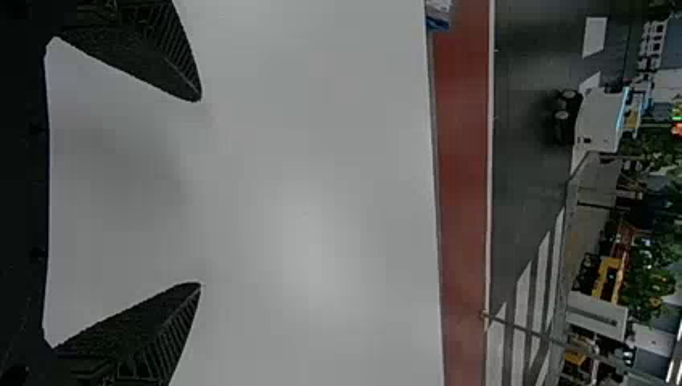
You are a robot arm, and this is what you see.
What's the z-distance of the surface at x=566, y=208 from the camera?
a. 9 ft
b. 4 ft
c. 37 ft
d. 18 ft
Answer:
d
What's the z-distance of the surface at x=473, y=242 from the camera?
a. 9 ft
b. 4 ft
Answer:
a
What's the z-distance of the surface at x=613, y=148 from the camera?
a. 13 ft
b. 27 ft
Answer:
a
What's the z-distance of the surface at x=603, y=41 from the camera?
a. 20 ft
b. 11 ft
Answer:
a
What's the z-distance of the surface at x=671, y=224 from the camera?
a. 62 ft
b. 30 ft
Answer:
b
What's the z-distance of the surface at x=454, y=341 from the camera?
a. 5 ft
b. 9 ft
c. 18 ft
d. 3 ft
Answer:
b
Length of the straight line joining the surface at x=430, y=299 and the surface at x=671, y=224?
a. 40 ft
b. 65 ft
Answer:
a
